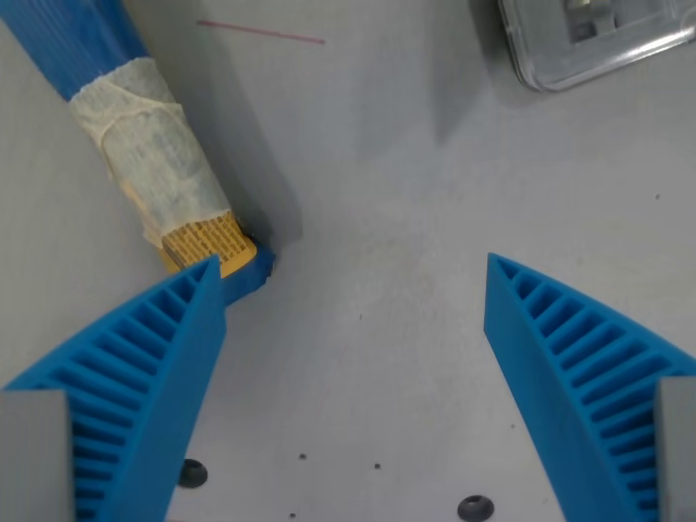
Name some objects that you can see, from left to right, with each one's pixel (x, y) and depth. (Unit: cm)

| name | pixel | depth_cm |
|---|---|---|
| blue taped tool | [73, 44] | 20.5 |
| clear plastic case | [556, 45] | 21.8 |

